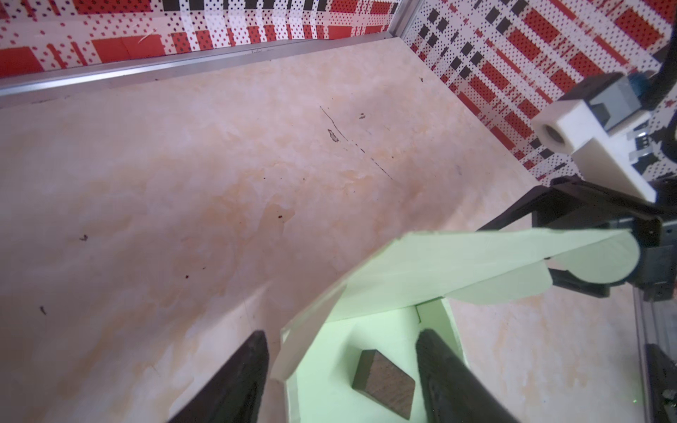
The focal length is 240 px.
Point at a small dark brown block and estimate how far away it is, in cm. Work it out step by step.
Pixel: (382, 381)
Edges: (358, 365), (413, 397)
Size in the image = sqrt((413 - 358)**2 + (397 - 365)**2) = 64 px
Actual size ~ 5.5 cm
Depth = focal length * actual size / size in the image = 240 * 5.5 / 64 = 20.6 cm
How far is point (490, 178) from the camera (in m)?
0.447
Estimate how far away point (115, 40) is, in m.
0.271
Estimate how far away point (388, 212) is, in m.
0.310
